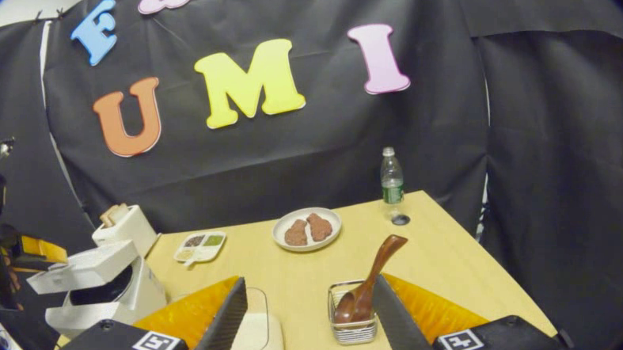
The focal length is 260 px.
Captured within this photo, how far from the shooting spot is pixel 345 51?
80.0cm

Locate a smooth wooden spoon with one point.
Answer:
[370, 281]

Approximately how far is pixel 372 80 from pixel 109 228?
1057mm

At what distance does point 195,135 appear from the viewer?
33.25 inches

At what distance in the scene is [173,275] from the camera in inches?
23.53

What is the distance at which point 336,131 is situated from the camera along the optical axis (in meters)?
0.863

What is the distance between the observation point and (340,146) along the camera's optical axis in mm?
878

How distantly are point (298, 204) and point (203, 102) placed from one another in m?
0.549

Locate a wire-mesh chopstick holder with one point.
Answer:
(353, 327)

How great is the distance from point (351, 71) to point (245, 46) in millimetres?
395

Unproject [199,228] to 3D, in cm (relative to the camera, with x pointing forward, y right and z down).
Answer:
(91.7, -44.1, 23.8)

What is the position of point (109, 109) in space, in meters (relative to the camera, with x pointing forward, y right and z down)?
(0.740, -0.799, -0.304)

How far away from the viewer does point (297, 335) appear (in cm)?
37.7

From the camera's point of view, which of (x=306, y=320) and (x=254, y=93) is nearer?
(x=306, y=320)

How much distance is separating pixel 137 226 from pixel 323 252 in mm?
642

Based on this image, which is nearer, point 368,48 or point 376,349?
point 376,349

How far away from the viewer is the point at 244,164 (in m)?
0.879

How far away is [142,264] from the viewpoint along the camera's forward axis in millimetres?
423

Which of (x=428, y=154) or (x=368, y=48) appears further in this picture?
(x=428, y=154)
